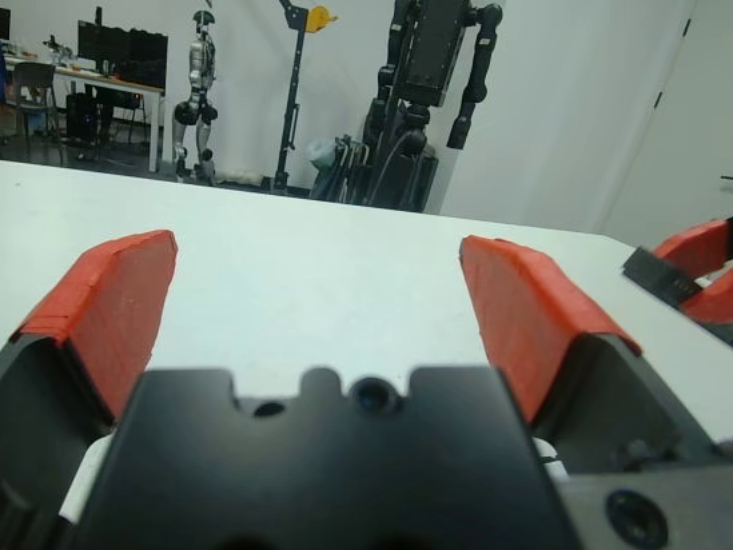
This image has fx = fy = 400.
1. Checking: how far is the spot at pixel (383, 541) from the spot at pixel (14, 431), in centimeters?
6.2 cm
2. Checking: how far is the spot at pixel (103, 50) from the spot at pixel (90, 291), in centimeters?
382.6 cm
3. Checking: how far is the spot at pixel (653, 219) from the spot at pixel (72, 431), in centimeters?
317.1 cm
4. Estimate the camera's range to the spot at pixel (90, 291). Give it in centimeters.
8.0 cm
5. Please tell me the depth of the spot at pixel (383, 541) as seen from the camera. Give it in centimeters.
4.1 cm
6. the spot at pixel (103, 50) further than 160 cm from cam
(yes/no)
yes
